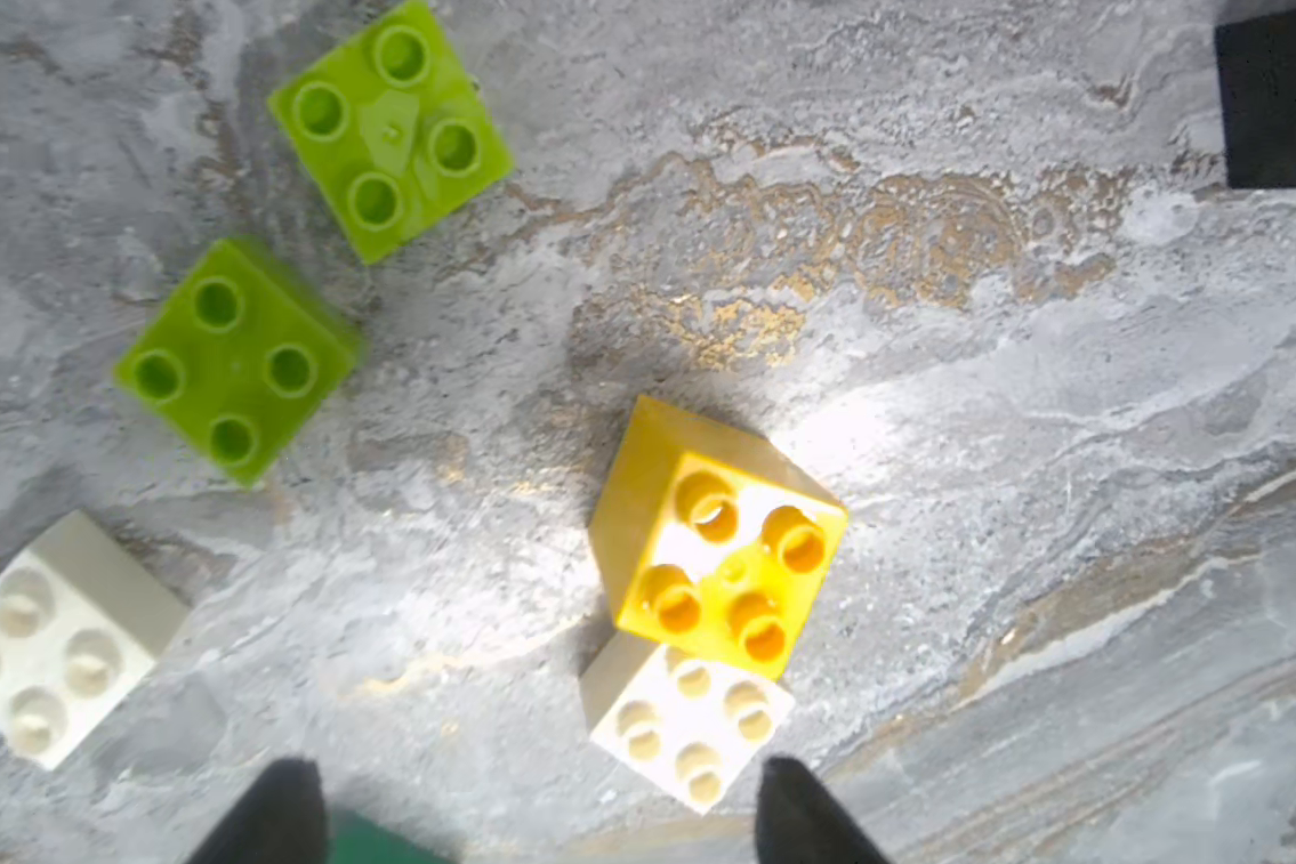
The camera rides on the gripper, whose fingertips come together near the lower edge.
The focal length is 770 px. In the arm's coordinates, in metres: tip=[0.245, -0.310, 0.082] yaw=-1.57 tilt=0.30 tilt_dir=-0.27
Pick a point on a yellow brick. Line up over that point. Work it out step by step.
Yellow brick: at (711, 530)
Where the gripper would land: (516, 561)
Error right in the image ~ 0.032 m
Error up in the image ~ 0.021 m
Image right, in the arm's axes = (cos(yaw), sin(yaw)) = (cos(-1.57), sin(-1.57)) = (0.001, -1.000)
Image up, in the arm's axes = (-sin(yaw), cos(yaw)) = (1.000, 0.001)
Move = error right * image right + error up * image up = 0.032 * (0.001, -1.000) + 0.021 * (1.000, 0.001) = (0.021, -0.032) m
New position = tip + move = (0.245, -0.310) + (0.021, -0.032) = (0.266, -0.342) m
Length of the move = sqrt(0.021**2 + (-0.032)**2) = 0.038 m
Lined up already (within 0.02 m)? 0.038 >= 0.02, so no
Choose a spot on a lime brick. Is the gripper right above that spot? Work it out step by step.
Lime brick: at (385, 120)
Where the gripper would land: (516, 561)
Error right in the image ~ -0.022 m
Error up in the image ~ 0.085 m
Image right, in the arm's axes = (cos(yaw), sin(yaw)) = (cos(-1.57), sin(-1.57)) = (0.001, -1.000)
Image up, in the arm's axes = (-sin(yaw), cos(yaw)) = (1.000, 0.001)
Move = error right * image right + error up * image up = -0.022 * (0.001, -1.000) + 0.085 * (1.000, 0.001) = (0.085, 0.022) m
New position = tip + move = (0.245, -0.310) + (0.085, 0.022) = (0.330, -0.288) m
Length of the move = sqrt(0.085**2 + 0.022**2) = 0.088 m
Lined up (within 0.02 m)? 0.088 >= 0.02, so no
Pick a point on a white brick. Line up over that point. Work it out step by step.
White brick: at (72, 624)
Where the gripper would land: (516, 561)
Error right in the image ~ -0.085 m
Error up in the image ~ -0.001 m
Image right, in the arm's axes = (cos(yaw), sin(yaw)) = (cos(-1.57), sin(-1.57)) = (0.001, -1.000)
Image up, in the arm's axes = (-sin(yaw), cos(yaw)) = (1.000, 0.001)
Move = error right * image right + error up * image up = -0.085 * (0.001, -1.000) + (-0.001) * (1.000, 0.001) = (-0.001, 0.085) m
New position = tip + move = (0.245, -0.310) + (-0.001, 0.085) = (0.244, -0.225) m
Length of the move = sqrt((-0.001)**2 + 0.085**2) = 0.085 m
Lined up already (within 0.02 m)? 0.085 >= 0.02, so no
